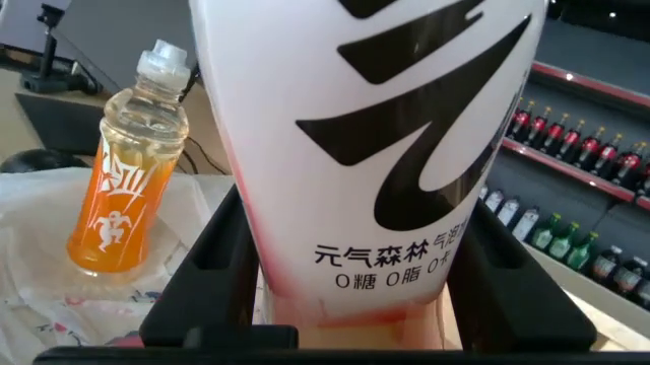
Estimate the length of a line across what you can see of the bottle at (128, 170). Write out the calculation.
Real size ≈ 21.3 cm
Endpoints: (94, 274), (171, 44)
Size in pixels = √((171 − 94)² + (274 − 44)²) = 243 px
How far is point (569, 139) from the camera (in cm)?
158.3
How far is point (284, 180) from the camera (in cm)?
6.1
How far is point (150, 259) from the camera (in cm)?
34.0
